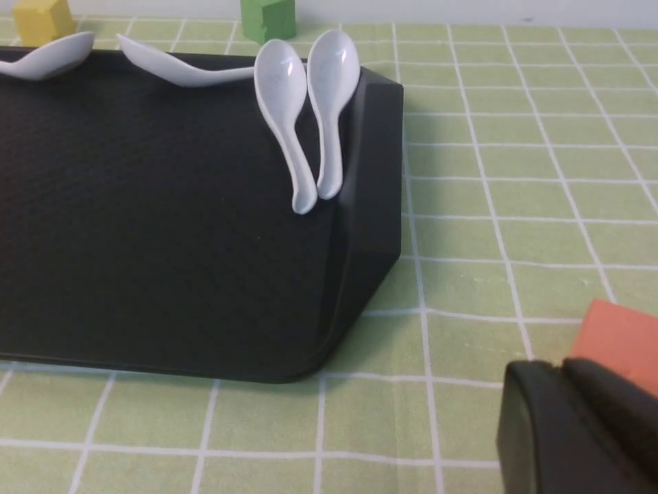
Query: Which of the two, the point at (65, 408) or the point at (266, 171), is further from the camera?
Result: The point at (266, 171)
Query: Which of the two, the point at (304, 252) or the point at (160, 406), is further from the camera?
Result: The point at (304, 252)
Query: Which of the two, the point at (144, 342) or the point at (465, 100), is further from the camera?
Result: The point at (465, 100)
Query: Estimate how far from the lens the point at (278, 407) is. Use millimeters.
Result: 291 mm
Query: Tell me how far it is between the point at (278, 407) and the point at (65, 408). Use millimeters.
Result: 101 mm
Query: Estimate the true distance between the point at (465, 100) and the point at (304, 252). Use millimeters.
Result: 229 mm
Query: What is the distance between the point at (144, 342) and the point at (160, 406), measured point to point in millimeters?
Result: 35 mm
